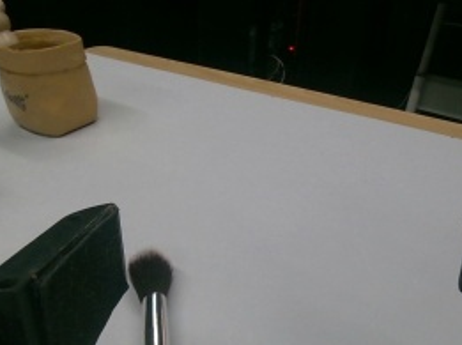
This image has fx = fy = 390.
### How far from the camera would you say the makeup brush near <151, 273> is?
About 19.9 centimeters.

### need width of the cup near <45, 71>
About 7.6 centimeters.

